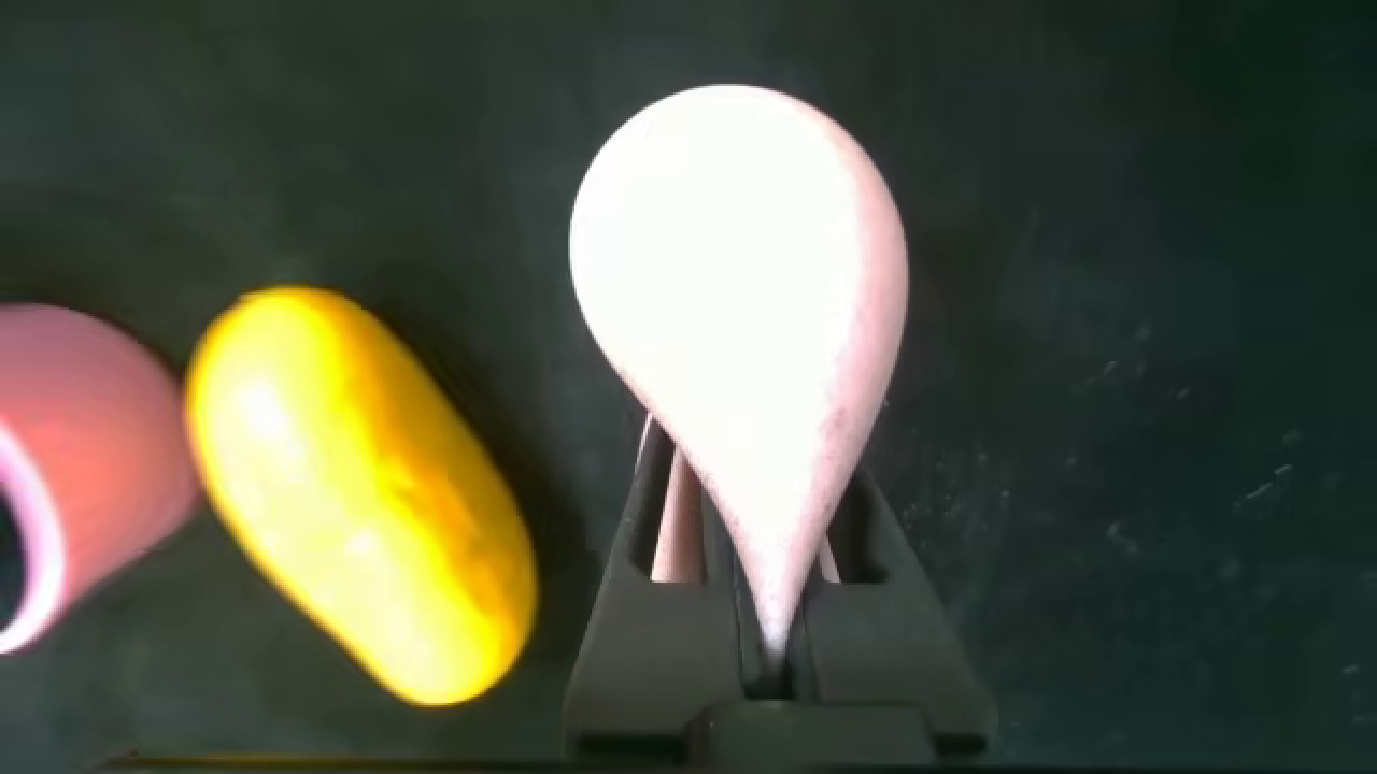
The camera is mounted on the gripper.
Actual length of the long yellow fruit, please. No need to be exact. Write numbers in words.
Eleven centimetres.
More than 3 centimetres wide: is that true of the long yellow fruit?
Yes.
